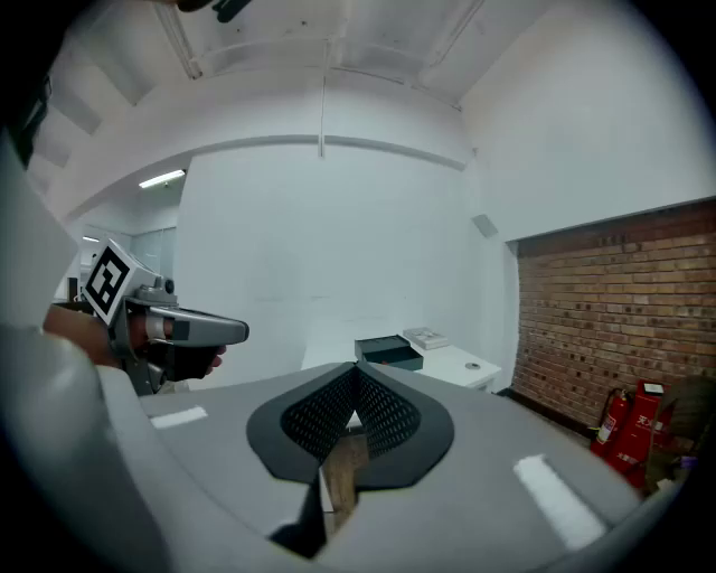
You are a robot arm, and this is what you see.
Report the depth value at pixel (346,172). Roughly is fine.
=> 1033 mm
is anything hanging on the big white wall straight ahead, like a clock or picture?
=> No, no clock or picture.
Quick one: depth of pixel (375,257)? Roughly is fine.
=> 1059 mm
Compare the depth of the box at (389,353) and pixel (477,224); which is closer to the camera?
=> The box at (389,353)
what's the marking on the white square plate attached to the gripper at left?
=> Black-and-white fiducial tag pattern
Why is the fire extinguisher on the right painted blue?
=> It isn't blue, the extinguisher is red.
